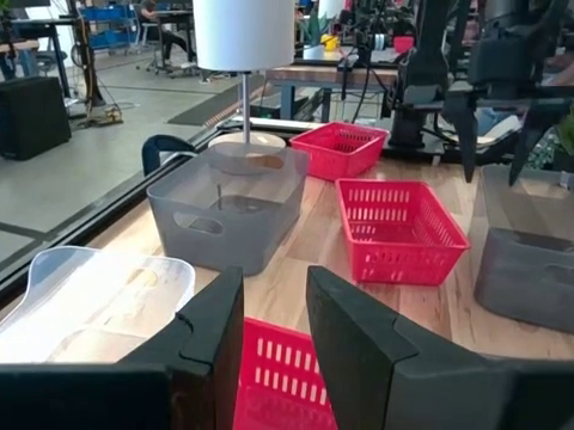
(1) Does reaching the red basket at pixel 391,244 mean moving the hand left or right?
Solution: right
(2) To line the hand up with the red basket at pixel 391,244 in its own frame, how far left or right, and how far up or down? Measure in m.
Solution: right 0.131m, down 0.095m
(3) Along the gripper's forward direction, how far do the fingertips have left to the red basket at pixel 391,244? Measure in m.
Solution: roughly 0.246m
